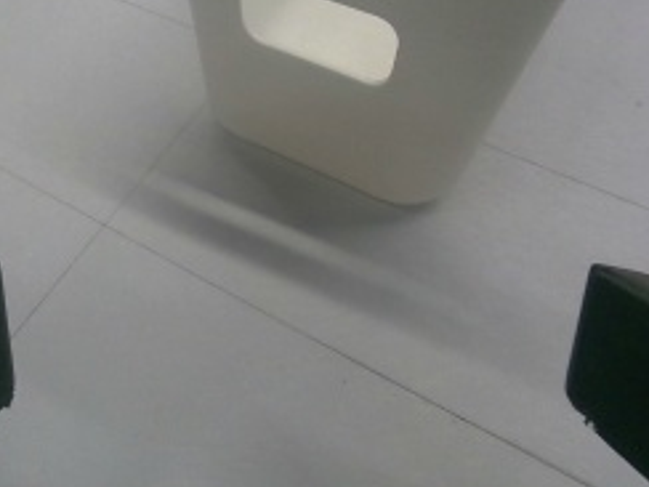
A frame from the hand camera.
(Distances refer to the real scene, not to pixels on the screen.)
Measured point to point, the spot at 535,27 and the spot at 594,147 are 4.1 inches apart.
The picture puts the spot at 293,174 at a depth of 7.8 inches.
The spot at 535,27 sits 5.0 inches from the camera.
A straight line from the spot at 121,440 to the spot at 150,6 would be 6.9 inches long.
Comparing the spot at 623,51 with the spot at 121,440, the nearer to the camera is the spot at 121,440.
